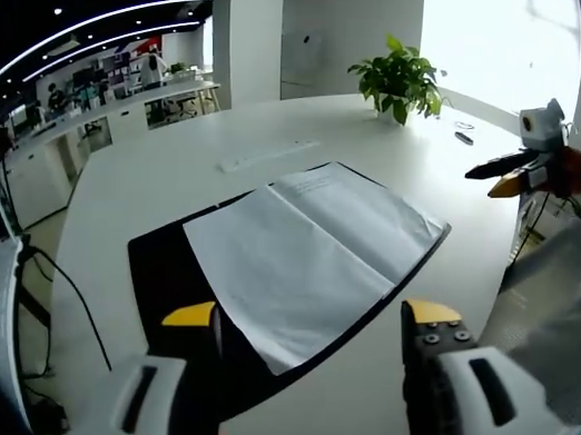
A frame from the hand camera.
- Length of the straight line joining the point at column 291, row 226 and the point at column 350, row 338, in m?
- Around 0.193 metres, point to point.
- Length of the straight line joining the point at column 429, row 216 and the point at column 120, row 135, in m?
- Around 2.414 metres, point to point.
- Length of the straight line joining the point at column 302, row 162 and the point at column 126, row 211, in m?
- Around 0.423 metres, point to point.
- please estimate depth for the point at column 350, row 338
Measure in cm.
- I'd say 23.1 centimetres.
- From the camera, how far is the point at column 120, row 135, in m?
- Depth: 1.695 metres.
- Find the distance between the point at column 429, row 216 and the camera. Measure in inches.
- 14.8 inches from the camera.
